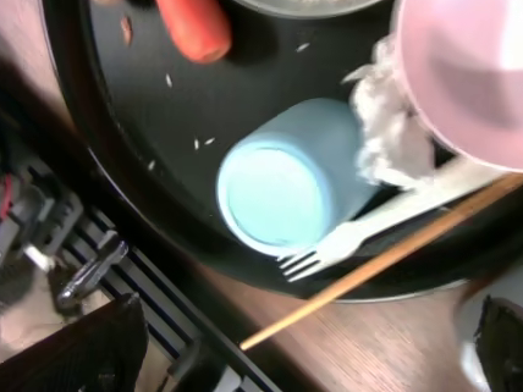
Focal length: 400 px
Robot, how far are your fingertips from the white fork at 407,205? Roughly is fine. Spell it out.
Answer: Six inches
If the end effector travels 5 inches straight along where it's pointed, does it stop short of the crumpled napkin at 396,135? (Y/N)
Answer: N
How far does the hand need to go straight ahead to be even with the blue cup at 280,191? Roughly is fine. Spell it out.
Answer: Three inches
